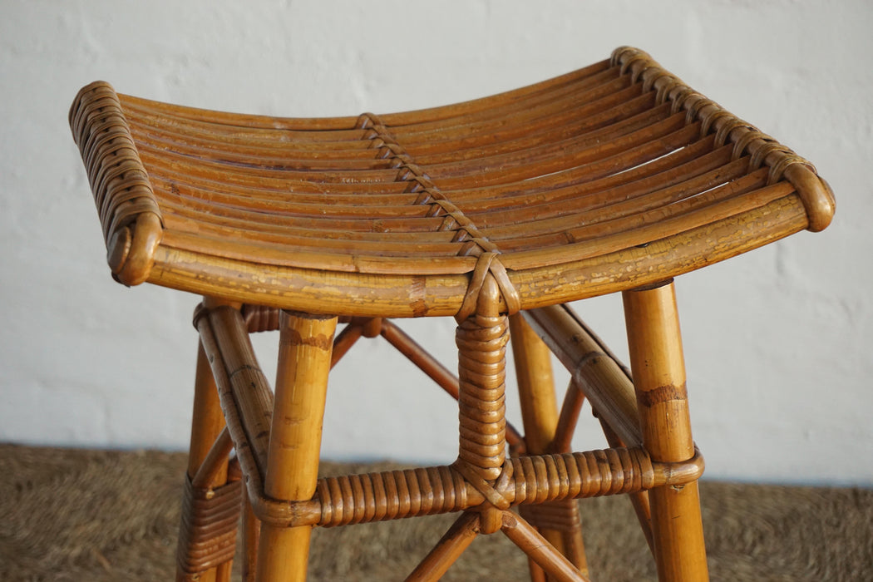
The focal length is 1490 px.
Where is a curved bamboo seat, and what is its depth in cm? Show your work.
Pixel: (441, 194)
Edge pixels: (101, 205), (824, 184)
Apparent size = √((824 - 101)² + (205 - 184)²) = 723 px
Physical size ≈ 40.4 cm
Depth = focal length · physical size / apparent size = 1490 · 40.4 / 723 = 83.3 cm
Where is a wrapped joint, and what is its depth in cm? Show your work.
Pixel: (209, 526)
Edge pixels: (194, 574), (220, 487)
Apparent size = √((220 - 194)² + (574 - 487)²) = 91 px
Physical size ≈ 6.2 cm
Depth = focal length · physical size / apparent size = 1490 · 6.2 / 91 = 101.5 cm
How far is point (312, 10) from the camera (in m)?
1.422
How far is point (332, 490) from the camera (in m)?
0.821
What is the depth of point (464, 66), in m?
1.431
